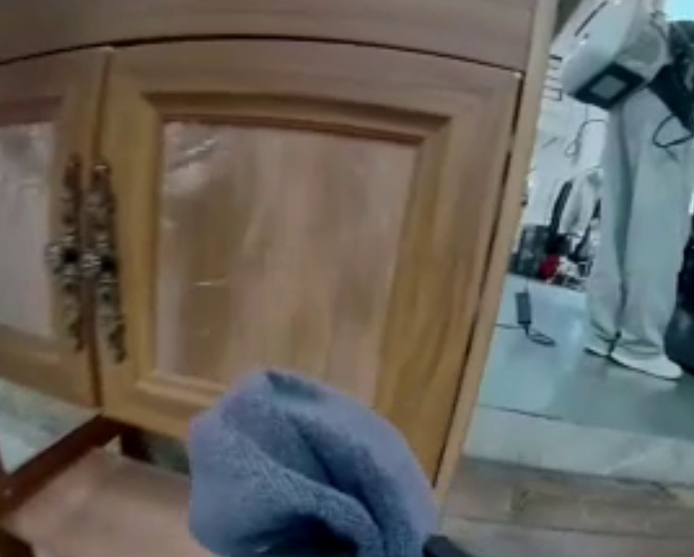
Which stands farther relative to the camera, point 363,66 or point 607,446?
point 607,446

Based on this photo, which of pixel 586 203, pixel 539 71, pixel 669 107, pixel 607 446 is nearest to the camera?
pixel 539 71

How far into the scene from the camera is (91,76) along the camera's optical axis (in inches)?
10.83

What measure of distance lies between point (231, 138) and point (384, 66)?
0.108 m

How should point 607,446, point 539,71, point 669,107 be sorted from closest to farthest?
point 539,71
point 607,446
point 669,107

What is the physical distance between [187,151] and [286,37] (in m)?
0.099

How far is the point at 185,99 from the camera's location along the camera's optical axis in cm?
26.3

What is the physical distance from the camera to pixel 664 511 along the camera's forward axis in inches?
18.68

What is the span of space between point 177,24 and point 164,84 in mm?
44

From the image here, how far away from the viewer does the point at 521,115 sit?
222 mm

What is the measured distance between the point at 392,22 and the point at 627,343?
124.4 cm

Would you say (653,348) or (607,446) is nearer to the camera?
(607,446)

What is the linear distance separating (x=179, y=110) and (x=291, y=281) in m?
0.144

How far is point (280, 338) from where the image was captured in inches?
10.62

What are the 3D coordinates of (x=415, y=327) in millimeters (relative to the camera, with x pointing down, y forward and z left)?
(31, 249, -44)

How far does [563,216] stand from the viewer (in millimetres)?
4393

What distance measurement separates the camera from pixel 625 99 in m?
1.088

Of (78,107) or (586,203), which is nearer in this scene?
(78,107)

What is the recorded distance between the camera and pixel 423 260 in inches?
9.61

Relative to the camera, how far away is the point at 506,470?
0.597 m

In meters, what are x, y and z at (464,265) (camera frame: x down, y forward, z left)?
(-0.009, 0.239, -0.073)

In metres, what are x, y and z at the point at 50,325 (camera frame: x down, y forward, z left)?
(0.031, 0.308, 0.263)

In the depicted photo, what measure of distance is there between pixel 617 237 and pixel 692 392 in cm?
56.7
